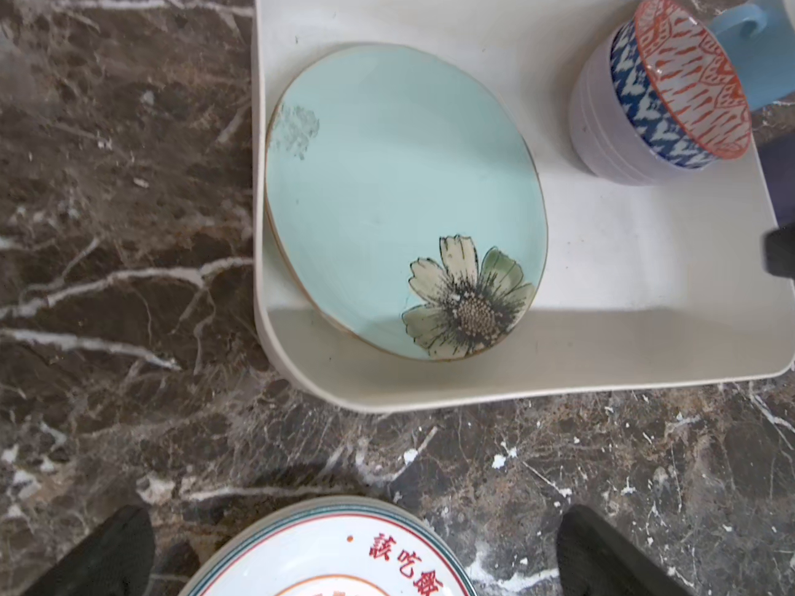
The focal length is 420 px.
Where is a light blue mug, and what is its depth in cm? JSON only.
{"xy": [783, 38], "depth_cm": 31.6}
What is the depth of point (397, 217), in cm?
27.3
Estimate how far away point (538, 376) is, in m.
0.291
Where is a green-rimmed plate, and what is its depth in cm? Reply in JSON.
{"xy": [402, 181], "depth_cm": 28.1}
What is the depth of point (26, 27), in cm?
22.7
